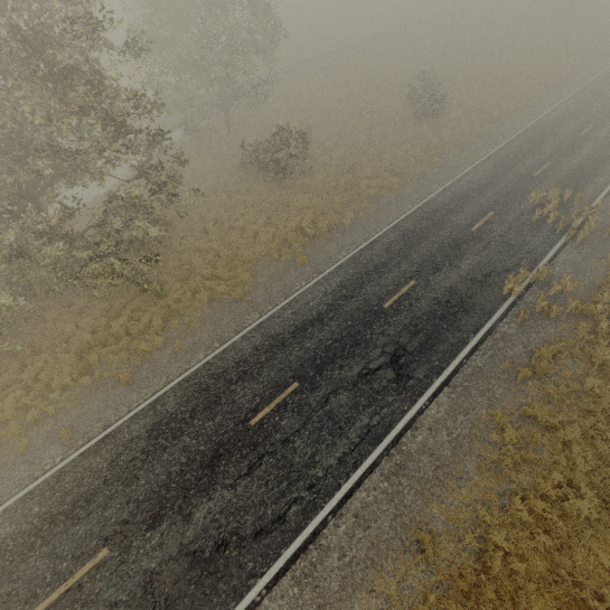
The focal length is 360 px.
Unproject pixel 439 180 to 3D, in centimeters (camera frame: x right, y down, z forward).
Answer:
(865, -800, 2334)

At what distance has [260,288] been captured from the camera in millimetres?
17530

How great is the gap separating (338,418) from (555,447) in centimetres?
677

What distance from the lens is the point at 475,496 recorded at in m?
10.4

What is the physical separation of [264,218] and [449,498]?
1661 cm

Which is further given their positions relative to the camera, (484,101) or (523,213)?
(484,101)

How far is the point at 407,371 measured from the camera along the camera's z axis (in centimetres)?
1326

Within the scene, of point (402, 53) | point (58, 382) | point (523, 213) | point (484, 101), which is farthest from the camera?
point (402, 53)

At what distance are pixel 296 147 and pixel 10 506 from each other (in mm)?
21904

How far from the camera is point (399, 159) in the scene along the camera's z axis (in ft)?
82.6

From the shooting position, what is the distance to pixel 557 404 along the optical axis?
12141mm

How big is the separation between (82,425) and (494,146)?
29930 millimetres

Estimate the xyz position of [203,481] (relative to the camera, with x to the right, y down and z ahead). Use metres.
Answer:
(-3.16, 5.49, 10.99)

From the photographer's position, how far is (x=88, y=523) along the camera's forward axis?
10.4m

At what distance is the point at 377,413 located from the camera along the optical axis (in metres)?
12.2

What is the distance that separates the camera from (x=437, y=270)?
16.9 metres

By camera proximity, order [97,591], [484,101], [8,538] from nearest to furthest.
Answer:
1. [97,591]
2. [8,538]
3. [484,101]

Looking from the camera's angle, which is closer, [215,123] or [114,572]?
[114,572]

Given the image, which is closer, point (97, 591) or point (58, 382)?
point (97, 591)

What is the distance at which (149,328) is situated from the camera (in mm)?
16306

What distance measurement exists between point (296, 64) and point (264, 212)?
34406mm

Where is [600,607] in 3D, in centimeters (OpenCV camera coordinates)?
(693, 710, 841)
